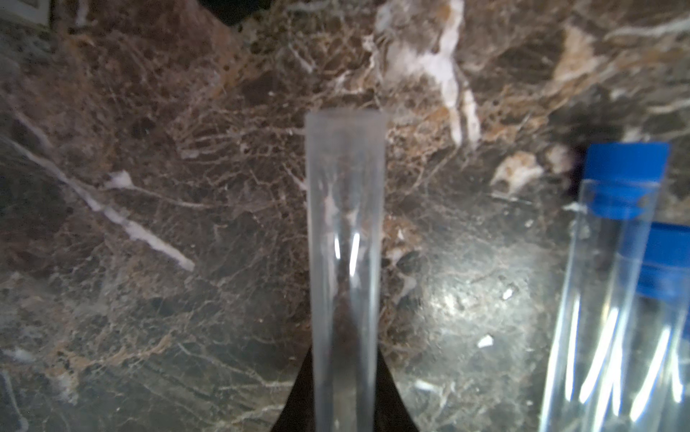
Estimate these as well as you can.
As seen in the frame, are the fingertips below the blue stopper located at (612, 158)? yes
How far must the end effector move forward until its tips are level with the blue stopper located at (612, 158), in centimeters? 0.6
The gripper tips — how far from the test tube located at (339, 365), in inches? 0.8
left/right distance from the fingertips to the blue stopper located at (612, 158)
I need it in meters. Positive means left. -0.079
